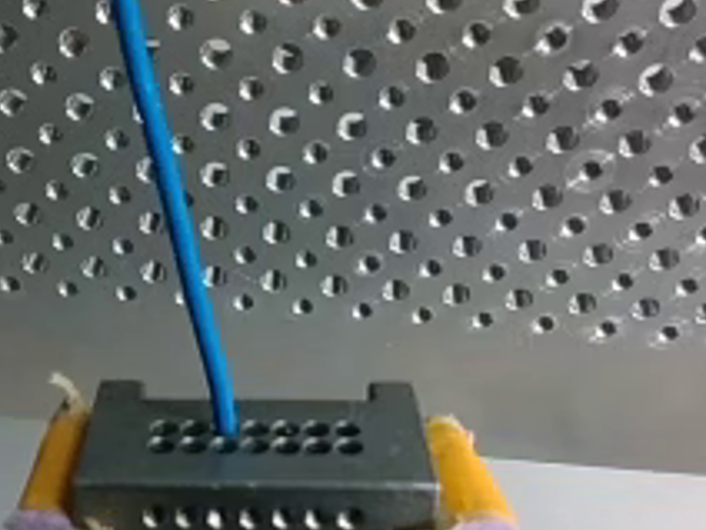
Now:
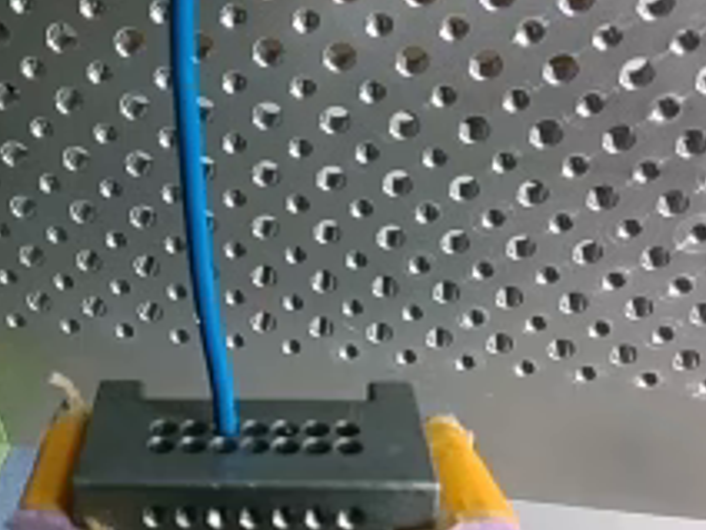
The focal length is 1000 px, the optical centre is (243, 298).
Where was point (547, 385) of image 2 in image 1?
[504, 337]
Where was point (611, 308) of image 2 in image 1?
[569, 255]
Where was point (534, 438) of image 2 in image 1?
[481, 394]
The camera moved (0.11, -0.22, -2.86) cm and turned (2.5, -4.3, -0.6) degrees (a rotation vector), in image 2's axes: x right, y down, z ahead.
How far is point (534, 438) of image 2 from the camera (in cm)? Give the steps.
Same point in image 1: (481, 394)
Lens distortion: small
Corrected for the turn = (481, 394) rotated by (-2.5, 4.3, 0.6) degrees = (562, 444)
Disparity in x = 562 − 534 = 28 px
Pixels from centre = 562 − 243 = 319 px
Depth = (focal length × move right − pixels from centre × move ahead) / disparity = (1000 × 0.11 − 319 × (-2.86)) / 28 = (110 − (-912.34)) / 28 = 1022.34 / 28 = 36.5 cm
